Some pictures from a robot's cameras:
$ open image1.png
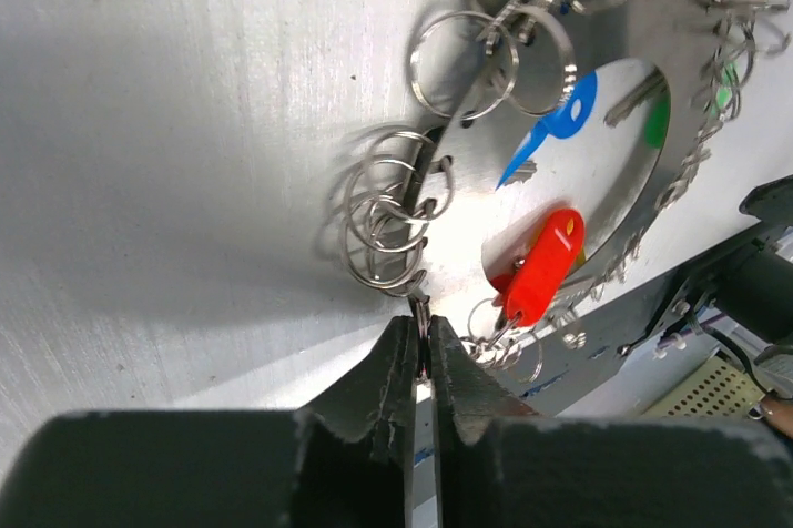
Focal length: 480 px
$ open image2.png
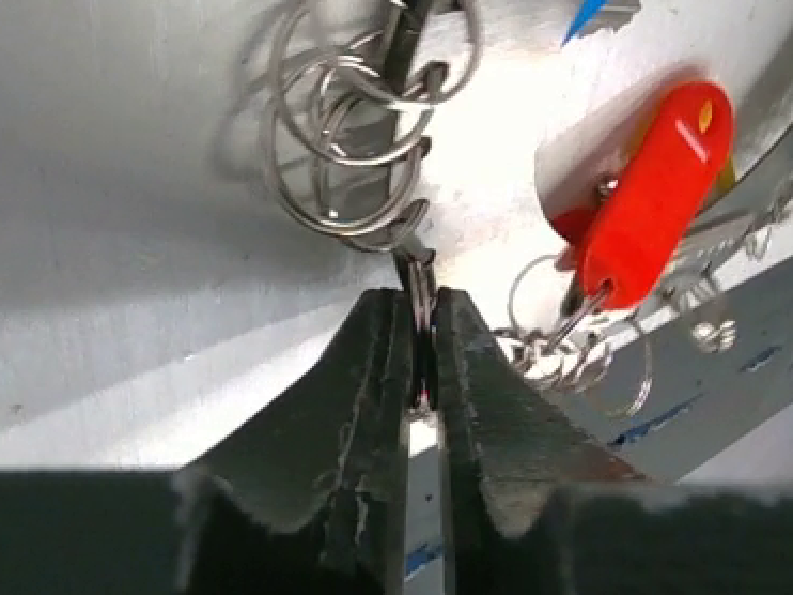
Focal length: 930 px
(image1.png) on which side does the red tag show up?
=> right
